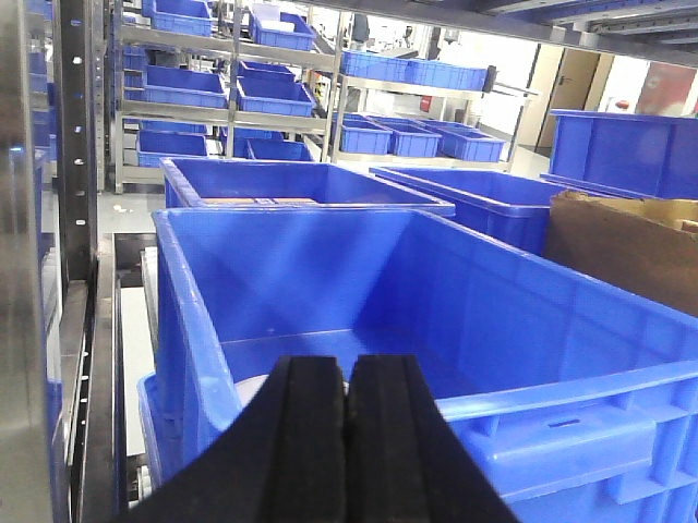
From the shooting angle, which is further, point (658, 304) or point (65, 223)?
point (65, 223)

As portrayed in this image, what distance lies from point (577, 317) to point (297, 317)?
0.321 meters

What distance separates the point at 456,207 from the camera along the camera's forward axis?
86.2cm

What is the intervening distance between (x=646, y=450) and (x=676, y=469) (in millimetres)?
60

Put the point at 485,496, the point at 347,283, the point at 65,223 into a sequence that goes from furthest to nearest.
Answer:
the point at 65,223 → the point at 347,283 → the point at 485,496

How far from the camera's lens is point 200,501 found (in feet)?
0.226

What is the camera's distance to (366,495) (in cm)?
7.4

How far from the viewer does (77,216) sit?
834 mm

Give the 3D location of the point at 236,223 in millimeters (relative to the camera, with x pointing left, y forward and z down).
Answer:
(109, 586, -17)

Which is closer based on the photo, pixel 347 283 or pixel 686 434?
pixel 686 434

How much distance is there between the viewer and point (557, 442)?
252 mm

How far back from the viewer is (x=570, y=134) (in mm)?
1250

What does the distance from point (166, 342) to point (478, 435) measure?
308 millimetres

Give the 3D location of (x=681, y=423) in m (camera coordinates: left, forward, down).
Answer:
(-0.187, 0.295, 0.100)

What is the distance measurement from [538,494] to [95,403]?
1.428 ft

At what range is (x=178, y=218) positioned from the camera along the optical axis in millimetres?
558

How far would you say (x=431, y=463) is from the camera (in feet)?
0.266
